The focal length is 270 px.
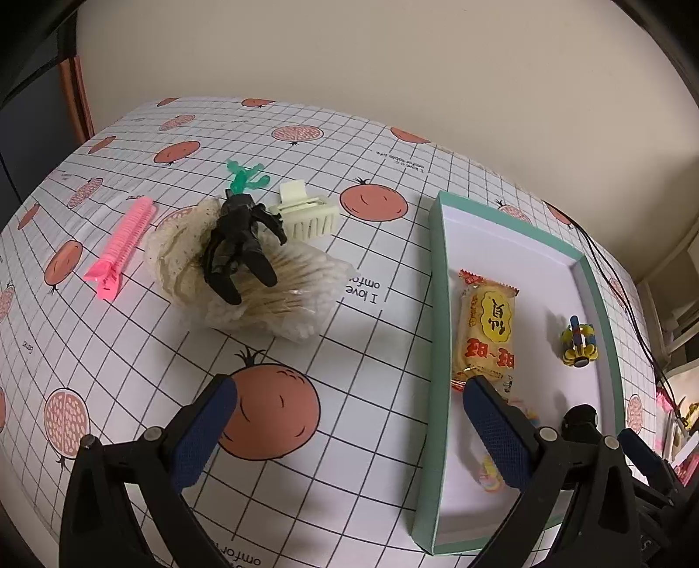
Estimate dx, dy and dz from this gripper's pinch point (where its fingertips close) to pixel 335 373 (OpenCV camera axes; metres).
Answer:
(-0.008, 0.012, 0.037)

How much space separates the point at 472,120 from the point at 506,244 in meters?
0.257

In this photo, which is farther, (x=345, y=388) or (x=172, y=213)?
(x=172, y=213)

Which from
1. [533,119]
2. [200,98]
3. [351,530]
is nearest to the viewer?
[351,530]

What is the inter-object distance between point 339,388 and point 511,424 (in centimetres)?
11.2

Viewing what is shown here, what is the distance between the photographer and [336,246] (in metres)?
0.221

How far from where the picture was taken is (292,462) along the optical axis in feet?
0.441

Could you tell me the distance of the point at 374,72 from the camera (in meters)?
0.335

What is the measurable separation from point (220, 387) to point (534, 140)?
0.530 m

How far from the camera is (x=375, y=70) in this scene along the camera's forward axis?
331 mm

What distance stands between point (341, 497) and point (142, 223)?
27.6 cm

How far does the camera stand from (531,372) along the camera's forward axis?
0.183 meters

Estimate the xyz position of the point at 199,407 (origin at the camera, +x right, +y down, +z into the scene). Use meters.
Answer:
(-0.050, 0.036, 0.075)

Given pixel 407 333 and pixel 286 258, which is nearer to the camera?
pixel 286 258

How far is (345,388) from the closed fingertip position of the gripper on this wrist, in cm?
3.8

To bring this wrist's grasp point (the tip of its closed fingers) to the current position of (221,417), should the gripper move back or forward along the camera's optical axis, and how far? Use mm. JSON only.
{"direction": "back", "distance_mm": 45}

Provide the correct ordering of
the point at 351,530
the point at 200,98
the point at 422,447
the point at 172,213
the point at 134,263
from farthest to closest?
1. the point at 200,98
2. the point at 172,213
3. the point at 134,263
4. the point at 422,447
5. the point at 351,530

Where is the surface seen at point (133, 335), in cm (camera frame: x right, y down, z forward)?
(-16.1, 2.6, 15.3)

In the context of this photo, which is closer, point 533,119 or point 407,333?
point 407,333

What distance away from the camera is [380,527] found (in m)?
0.118

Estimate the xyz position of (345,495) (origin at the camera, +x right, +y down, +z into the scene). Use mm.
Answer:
(-2, 115, 128)

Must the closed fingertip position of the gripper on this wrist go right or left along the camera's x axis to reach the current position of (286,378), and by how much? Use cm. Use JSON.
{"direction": "left", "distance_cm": 3.8}

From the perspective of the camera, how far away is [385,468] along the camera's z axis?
140 millimetres

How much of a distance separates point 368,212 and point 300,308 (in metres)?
0.139

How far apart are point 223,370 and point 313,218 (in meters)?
0.126

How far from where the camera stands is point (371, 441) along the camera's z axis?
147 millimetres

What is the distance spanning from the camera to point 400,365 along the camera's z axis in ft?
0.578
